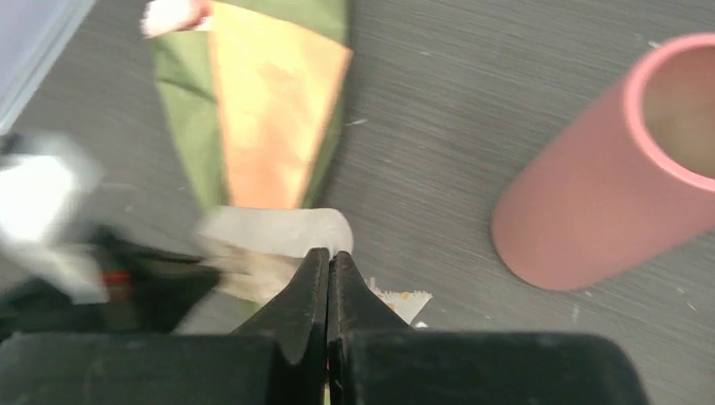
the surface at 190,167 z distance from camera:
49.5 cm
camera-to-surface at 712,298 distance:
46.0 cm
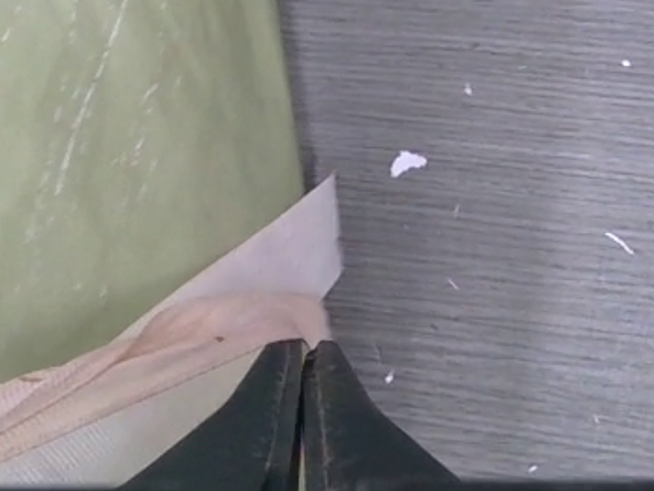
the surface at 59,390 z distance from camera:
21.9 cm
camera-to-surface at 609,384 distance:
23.6 cm
